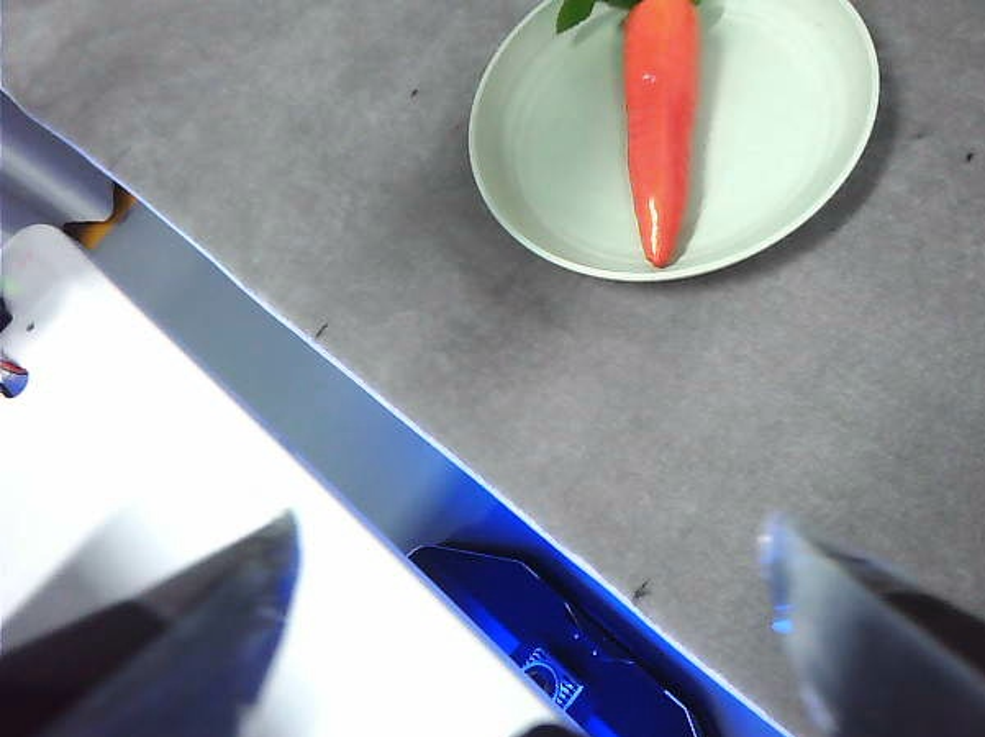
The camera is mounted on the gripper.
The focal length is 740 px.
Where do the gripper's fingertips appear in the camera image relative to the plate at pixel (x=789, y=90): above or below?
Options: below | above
below
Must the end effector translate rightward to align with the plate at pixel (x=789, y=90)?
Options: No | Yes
Yes
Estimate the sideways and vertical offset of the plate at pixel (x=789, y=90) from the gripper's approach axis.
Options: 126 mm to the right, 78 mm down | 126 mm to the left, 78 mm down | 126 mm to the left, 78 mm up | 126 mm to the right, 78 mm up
126 mm to the right, 78 mm up
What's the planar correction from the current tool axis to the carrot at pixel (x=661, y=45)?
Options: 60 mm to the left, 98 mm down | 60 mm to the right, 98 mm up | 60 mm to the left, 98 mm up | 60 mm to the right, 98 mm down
60 mm to the right, 98 mm up
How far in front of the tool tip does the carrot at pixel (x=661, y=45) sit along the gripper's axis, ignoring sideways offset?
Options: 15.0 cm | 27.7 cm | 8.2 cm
27.7 cm
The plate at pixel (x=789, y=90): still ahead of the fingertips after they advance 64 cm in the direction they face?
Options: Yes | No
No
